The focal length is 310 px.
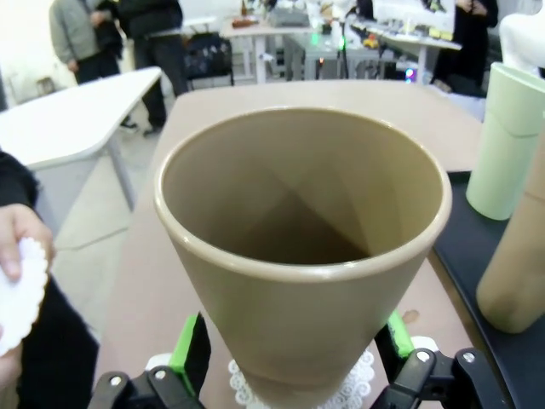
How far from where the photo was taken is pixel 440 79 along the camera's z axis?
77.41 inches

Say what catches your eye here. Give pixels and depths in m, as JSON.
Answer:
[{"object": "tan cup", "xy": [298, 282], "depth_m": 0.054}, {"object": "doily", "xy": [353, 388], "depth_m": 0.173}]

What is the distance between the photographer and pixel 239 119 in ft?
0.37

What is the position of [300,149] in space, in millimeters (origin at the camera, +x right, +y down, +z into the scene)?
(11, -24, 124)

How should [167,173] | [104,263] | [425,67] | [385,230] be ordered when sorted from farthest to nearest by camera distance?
1. [425,67]
2. [104,263]
3. [385,230]
4. [167,173]

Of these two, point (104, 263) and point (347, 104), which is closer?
point (347, 104)

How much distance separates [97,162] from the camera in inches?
82.62

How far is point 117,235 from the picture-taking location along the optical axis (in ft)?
4.83

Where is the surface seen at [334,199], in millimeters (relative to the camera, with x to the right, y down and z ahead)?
(27, -4, 133)

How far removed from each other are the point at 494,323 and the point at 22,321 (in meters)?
0.35

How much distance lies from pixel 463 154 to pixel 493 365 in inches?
13.00

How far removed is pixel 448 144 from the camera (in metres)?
0.42

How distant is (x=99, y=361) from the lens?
18.8cm

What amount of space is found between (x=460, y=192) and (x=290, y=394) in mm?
312

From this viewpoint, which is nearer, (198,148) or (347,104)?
(198,148)

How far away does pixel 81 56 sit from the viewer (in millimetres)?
1709

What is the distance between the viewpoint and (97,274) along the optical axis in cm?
126.5

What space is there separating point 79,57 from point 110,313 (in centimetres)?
225.2
